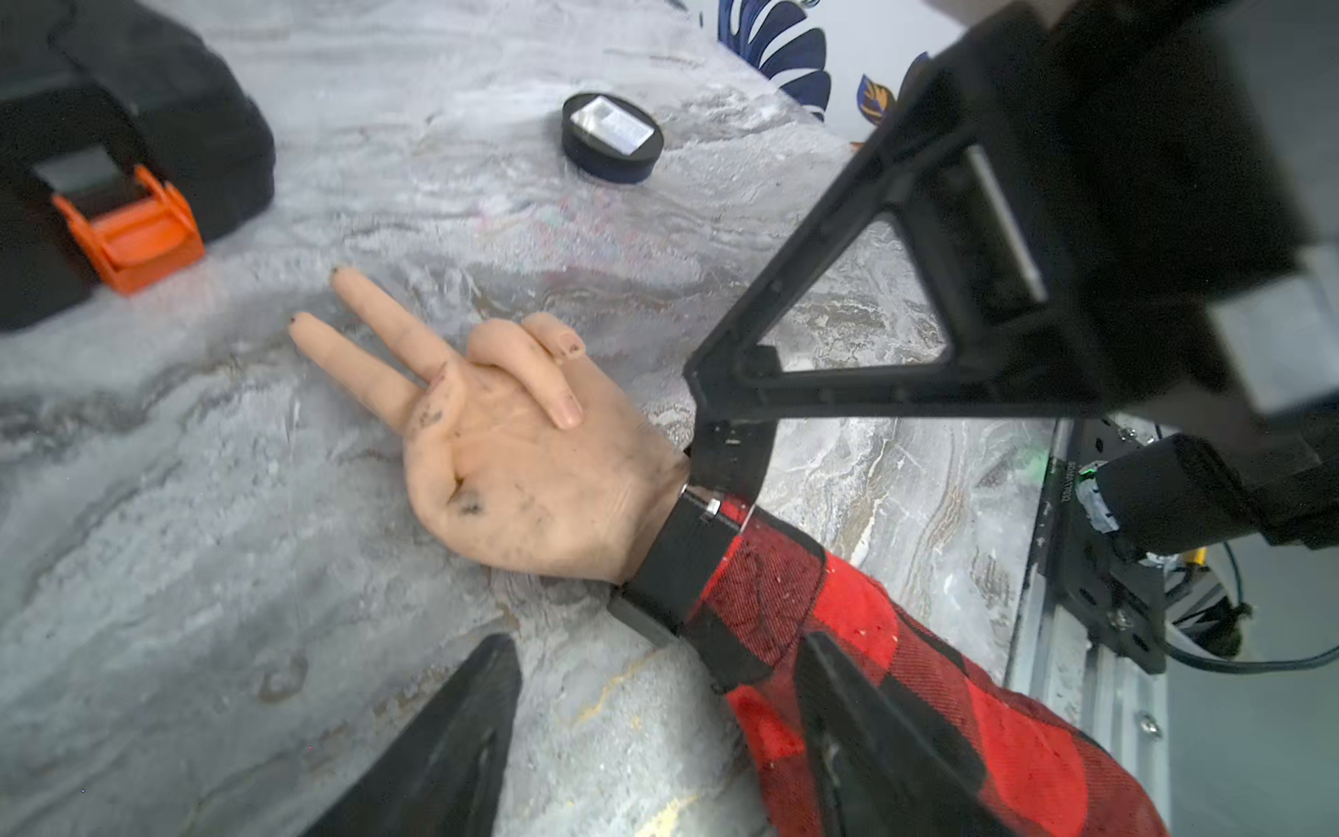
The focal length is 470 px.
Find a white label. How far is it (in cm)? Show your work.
Pixel: (602, 117)
Edges: (583, 106), (643, 143)
Apparent size = sqrt((643 - 583)^2 + (143 - 106)^2) = 70 px
Real size: about 5.4 cm
Distance from the camera = focal length * real size / apparent size = 470 * 5.4 / 70 = 36.3 cm
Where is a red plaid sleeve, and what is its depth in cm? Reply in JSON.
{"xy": [783, 588], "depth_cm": 15.8}
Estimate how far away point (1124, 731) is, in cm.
25.3
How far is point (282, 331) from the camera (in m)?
0.22
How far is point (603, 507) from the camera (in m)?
0.17
